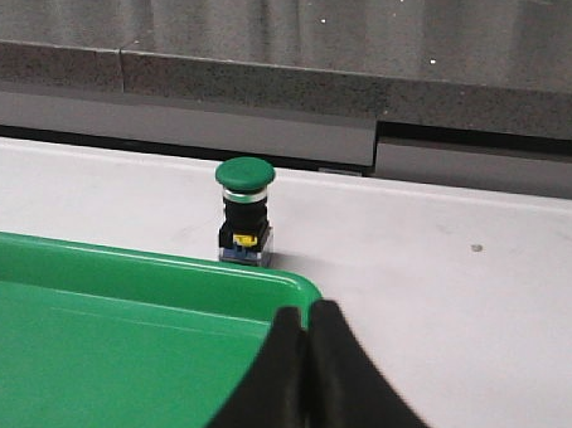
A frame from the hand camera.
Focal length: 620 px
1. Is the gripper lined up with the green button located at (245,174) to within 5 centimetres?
no
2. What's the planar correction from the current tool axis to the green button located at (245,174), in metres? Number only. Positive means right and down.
[-0.040, 0.062]
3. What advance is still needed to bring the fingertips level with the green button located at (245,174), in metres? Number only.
0.269
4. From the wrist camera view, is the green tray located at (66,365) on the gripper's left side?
yes
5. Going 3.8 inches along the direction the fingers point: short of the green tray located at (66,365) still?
yes
